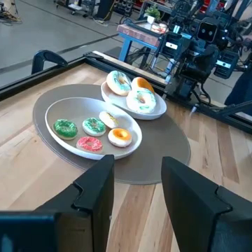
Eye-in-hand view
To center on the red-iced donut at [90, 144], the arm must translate left.
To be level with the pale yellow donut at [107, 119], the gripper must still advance 14.6 inches.
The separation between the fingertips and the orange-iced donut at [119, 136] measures 14.1 inches.
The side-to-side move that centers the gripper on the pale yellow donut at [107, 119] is 1.6 inches left.
